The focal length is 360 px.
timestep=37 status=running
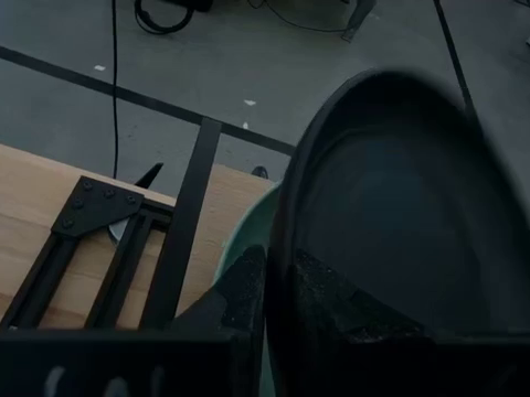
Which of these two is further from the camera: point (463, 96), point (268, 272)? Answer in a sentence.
That would be point (463, 96).
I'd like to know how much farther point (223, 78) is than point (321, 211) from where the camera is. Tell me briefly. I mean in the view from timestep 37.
1.70 m farther.
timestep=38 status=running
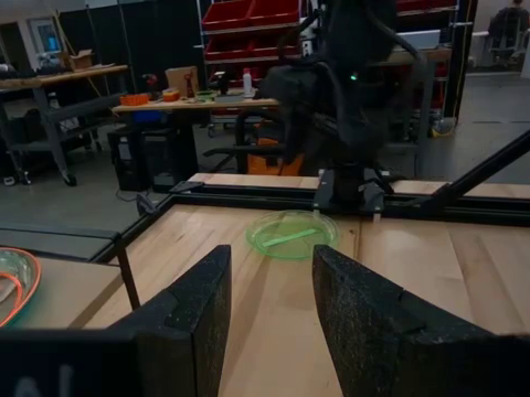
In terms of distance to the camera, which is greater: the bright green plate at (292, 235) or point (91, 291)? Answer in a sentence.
That's the bright green plate at (292, 235).
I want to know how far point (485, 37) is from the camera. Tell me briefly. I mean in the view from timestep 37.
3.36 m.
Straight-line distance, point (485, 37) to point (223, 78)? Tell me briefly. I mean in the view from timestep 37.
Straight line: 2.82 m.
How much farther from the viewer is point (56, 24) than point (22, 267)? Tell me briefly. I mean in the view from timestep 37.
Looks like 1.40 m.
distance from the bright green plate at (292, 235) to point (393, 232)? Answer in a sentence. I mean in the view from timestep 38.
That's roughly 0.17 m.
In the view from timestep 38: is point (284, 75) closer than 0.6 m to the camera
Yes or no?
Yes
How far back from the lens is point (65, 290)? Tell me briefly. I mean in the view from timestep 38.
Roughly 0.27 m from the viewpoint.
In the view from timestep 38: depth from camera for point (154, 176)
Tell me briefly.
Somewhere near 3.09 m.
